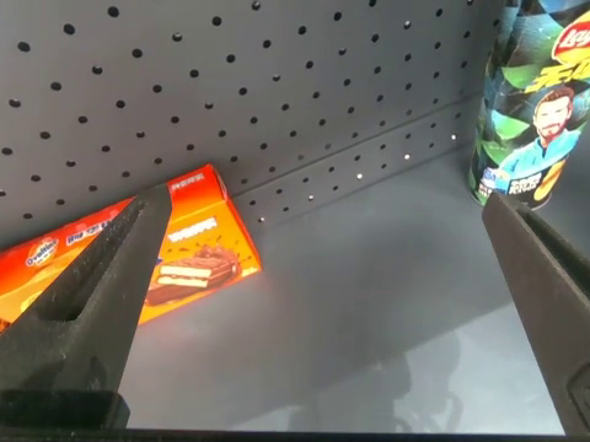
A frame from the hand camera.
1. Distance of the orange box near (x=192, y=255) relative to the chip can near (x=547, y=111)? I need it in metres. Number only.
0.273
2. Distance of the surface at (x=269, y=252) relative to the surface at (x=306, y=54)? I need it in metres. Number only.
0.171
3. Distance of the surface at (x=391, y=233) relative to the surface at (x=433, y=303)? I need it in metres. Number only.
0.072
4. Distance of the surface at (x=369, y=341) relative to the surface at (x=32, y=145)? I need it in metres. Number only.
0.266
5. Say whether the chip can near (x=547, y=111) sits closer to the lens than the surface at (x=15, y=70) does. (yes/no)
No.
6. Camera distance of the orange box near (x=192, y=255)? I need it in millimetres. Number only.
311
